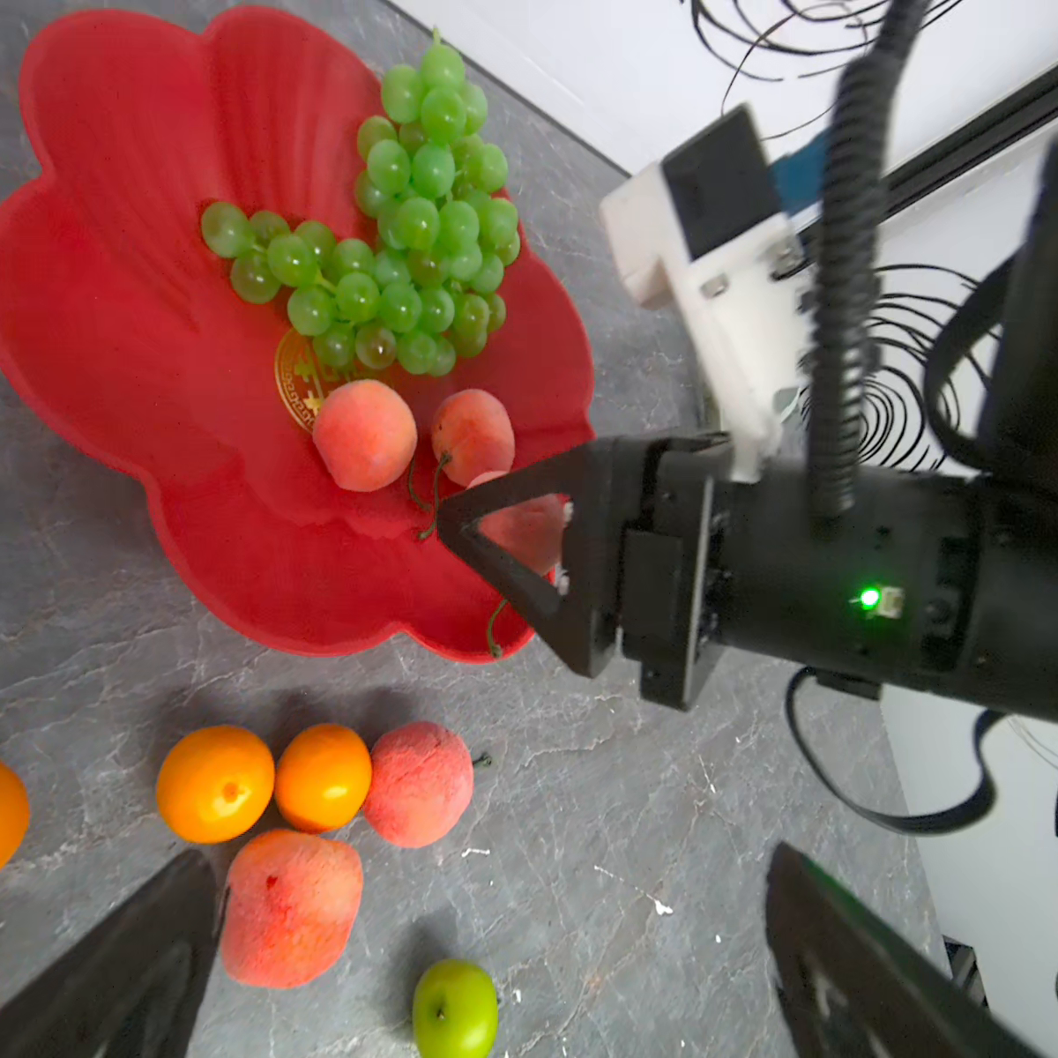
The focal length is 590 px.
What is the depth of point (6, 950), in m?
0.157
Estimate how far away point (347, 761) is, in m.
0.202
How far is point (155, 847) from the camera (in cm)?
18.4
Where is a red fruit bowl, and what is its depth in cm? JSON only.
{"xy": [167, 119], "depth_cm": 21.0}
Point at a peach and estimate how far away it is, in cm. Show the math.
Location: (367, 428)
Edges: (322, 457), (410, 411)
Size in the image = √((410 - 322)² + (457 - 411)²) = 99 px
Physical size ≈ 3.9 cm
Distance from the camera = focal length × physical size / size in the image = 590 × 3.9 / 99 = 23.2 cm
